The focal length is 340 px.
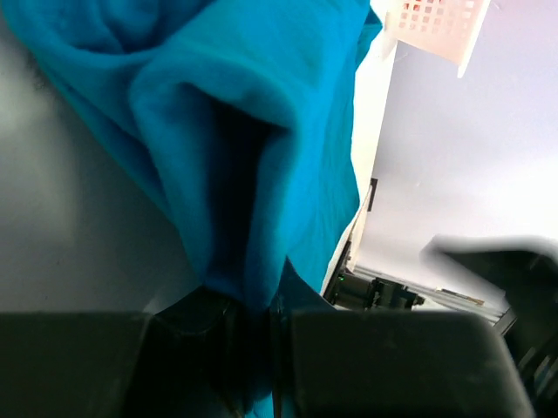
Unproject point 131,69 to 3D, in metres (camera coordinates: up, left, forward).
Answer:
(0.032, 0.032, 0.075)

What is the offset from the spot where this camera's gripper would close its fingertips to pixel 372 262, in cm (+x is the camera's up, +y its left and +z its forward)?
(-12.4, -29.0, 84.7)

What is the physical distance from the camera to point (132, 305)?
120 millimetres

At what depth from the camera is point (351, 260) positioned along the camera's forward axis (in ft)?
2.792

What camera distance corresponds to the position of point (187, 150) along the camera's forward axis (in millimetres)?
91

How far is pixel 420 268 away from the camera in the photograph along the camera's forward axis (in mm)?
942

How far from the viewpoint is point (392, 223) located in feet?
2.909

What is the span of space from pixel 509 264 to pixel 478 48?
52.3cm

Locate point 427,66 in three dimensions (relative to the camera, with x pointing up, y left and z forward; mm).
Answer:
(279, -287, 636)

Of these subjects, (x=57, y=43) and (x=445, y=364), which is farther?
(x=57, y=43)

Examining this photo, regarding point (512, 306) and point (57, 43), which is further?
point (512, 306)

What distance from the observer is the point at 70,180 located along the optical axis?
83 mm

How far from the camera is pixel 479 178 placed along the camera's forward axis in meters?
0.728

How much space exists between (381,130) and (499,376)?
2.524 ft

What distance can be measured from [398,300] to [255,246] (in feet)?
1.736

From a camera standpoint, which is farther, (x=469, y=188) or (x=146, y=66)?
(x=469, y=188)

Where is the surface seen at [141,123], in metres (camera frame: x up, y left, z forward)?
(0.021, 0.031, 0.079)

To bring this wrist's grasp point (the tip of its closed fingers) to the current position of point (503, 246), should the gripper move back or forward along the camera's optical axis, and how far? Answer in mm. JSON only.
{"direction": "forward", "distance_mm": 93}

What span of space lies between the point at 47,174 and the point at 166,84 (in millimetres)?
34

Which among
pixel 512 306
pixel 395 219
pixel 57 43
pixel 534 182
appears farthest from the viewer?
pixel 395 219

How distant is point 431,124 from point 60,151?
0.744 metres

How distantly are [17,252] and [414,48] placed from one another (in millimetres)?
708

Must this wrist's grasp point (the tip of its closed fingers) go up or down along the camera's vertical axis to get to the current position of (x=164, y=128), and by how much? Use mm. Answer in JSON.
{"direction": "up", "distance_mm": 38}

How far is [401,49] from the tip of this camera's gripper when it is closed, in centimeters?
63.2

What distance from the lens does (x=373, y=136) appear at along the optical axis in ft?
2.086

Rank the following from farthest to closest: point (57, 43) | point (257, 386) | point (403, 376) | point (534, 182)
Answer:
1. point (534, 182)
2. point (257, 386)
3. point (57, 43)
4. point (403, 376)

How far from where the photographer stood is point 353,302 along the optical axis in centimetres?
60.3
